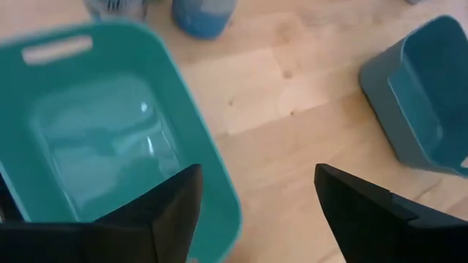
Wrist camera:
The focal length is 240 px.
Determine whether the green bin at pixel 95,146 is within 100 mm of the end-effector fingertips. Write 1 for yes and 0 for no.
0
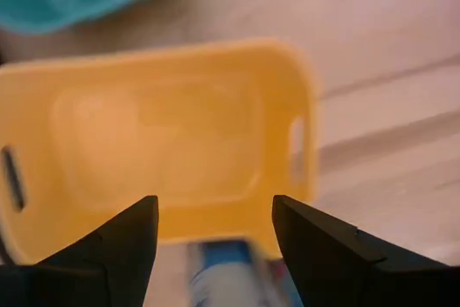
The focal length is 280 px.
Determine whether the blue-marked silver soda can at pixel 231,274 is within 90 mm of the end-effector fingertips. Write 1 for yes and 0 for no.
0
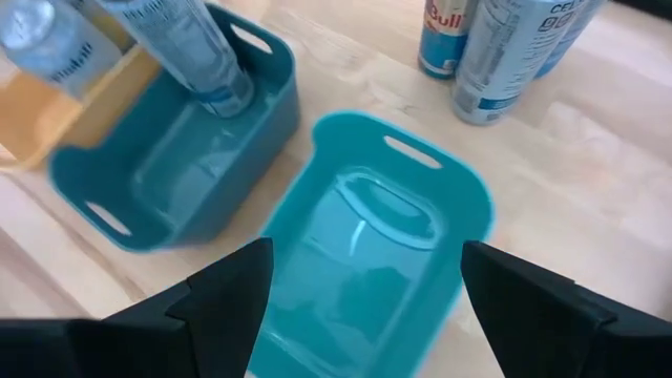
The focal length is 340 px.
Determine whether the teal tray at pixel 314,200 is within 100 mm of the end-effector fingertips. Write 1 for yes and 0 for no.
0
